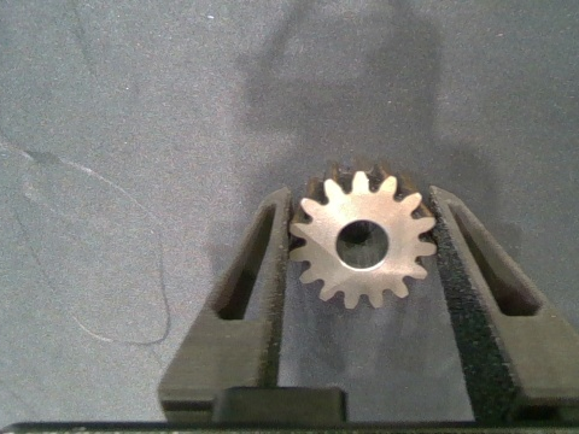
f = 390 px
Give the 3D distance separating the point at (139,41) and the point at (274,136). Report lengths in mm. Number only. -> 48
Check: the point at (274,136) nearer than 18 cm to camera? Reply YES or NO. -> YES
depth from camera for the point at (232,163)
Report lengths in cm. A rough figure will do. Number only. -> 13
